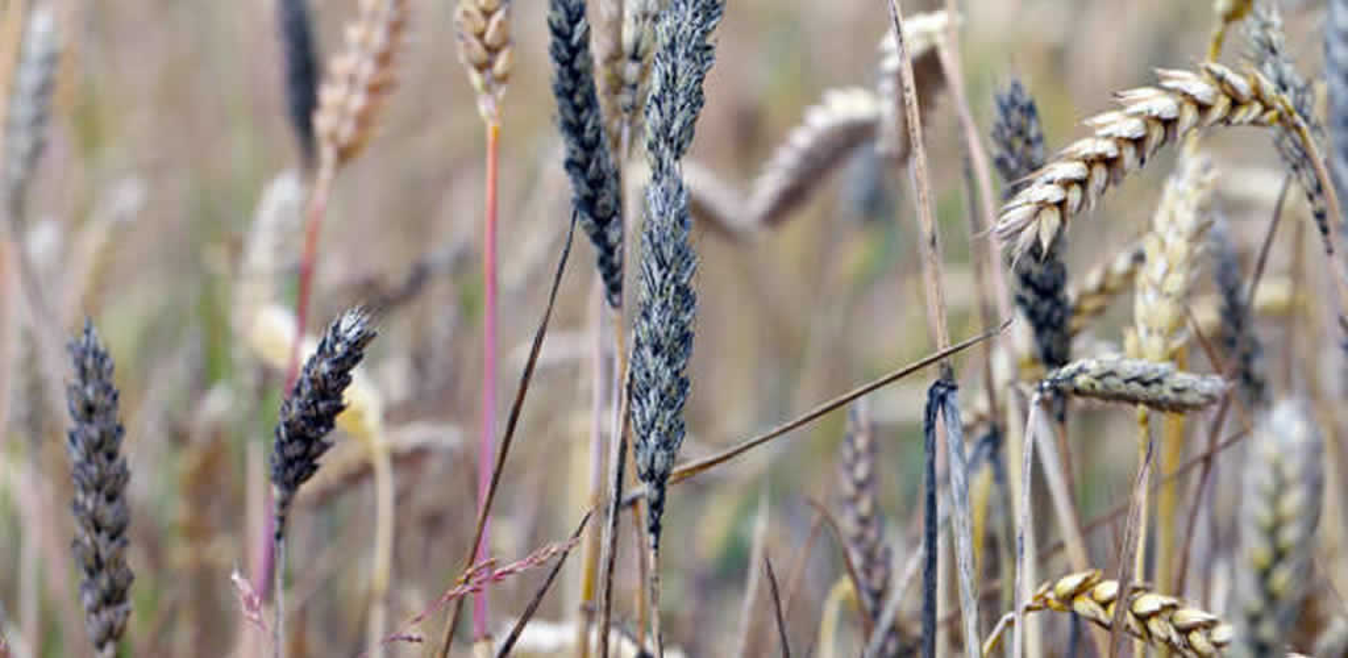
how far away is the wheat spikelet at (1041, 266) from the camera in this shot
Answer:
64.8cm
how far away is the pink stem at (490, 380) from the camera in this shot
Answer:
67.4cm
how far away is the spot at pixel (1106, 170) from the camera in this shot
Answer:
57.1cm
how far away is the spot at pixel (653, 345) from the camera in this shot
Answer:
55.7cm
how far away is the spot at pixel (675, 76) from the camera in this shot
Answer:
55.2cm
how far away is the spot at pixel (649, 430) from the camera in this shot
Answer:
56.4cm
